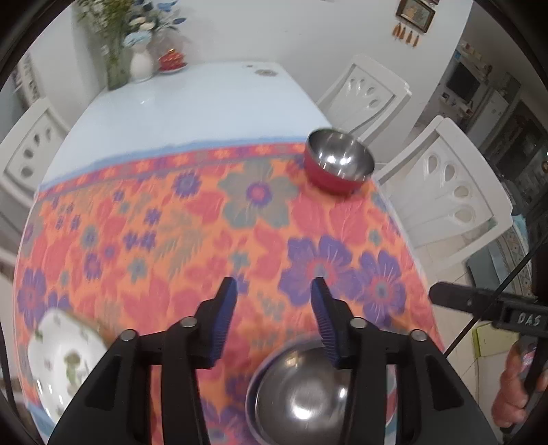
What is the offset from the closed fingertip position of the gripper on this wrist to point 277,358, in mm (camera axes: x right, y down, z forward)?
(5, 78, 27)

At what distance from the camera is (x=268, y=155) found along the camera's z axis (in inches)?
14.33

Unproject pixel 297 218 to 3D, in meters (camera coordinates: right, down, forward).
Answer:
(0.037, -0.014, 0.303)

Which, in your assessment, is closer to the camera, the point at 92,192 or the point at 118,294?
the point at 118,294

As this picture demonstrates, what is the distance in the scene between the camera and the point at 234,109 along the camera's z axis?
17.73 inches

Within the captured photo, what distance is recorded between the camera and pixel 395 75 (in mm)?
455

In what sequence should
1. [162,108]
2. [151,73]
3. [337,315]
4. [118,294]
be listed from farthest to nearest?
1. [151,73]
2. [162,108]
3. [118,294]
4. [337,315]

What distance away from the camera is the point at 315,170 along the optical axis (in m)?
0.300

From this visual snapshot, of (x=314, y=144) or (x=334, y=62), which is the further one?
(x=334, y=62)

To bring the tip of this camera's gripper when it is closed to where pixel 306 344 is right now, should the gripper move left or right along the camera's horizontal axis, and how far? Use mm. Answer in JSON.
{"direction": "right", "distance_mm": 31}

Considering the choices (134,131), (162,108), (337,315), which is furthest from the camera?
(162,108)

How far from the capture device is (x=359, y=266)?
0.276m

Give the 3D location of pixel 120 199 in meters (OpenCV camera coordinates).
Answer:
(-0.247, -0.048, 0.277)

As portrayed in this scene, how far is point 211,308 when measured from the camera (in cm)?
8.9

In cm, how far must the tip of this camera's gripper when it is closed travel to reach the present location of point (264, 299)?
12.1

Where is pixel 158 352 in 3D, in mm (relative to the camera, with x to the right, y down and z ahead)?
(-44, 48, 62)

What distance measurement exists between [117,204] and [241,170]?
0.216m

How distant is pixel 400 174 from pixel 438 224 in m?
0.222

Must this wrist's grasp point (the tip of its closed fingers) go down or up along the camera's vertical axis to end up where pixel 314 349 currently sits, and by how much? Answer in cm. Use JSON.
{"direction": "down", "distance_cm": 7.4}

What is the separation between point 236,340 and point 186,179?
9.74 inches

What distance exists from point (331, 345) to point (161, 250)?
24.5 cm

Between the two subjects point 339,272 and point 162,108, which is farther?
point 162,108

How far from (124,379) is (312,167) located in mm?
317

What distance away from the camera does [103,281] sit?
21.2 centimetres

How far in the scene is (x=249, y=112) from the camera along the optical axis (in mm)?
451

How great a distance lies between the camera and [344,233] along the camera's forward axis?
30.1 cm

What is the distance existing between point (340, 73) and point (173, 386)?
3.864 feet
